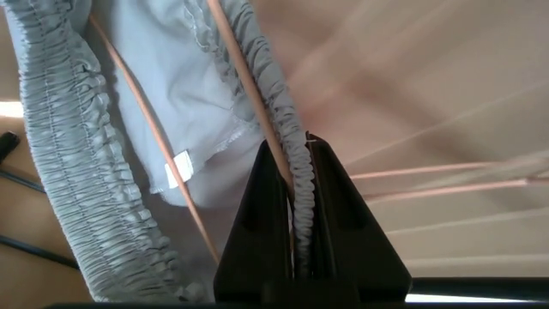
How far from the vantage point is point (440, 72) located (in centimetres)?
40.6

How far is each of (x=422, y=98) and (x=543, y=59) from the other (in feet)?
0.490

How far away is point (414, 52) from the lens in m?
0.384

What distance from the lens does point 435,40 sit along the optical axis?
0.361m

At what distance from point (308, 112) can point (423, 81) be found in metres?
0.217

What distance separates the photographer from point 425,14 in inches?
13.06

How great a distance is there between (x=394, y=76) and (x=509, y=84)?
16.0 cm

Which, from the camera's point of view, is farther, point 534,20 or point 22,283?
point 22,283

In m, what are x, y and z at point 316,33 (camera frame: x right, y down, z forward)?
(0.063, -0.172, 0.390)

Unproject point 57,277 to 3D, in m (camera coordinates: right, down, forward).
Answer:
(-0.628, 0.357, 0.798)

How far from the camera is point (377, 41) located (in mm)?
380

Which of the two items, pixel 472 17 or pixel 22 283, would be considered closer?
pixel 472 17

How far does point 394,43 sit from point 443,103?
0.162m

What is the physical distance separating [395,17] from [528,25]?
5.89 inches

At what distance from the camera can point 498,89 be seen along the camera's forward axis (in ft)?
1.351

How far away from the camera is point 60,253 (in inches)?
31.94

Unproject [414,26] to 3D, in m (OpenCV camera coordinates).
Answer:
(0.180, -0.164, 0.348)

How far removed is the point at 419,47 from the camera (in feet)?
1.231

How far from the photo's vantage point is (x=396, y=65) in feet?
1.346

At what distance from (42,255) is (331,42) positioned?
37.76 inches

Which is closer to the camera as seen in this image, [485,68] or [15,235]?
[485,68]
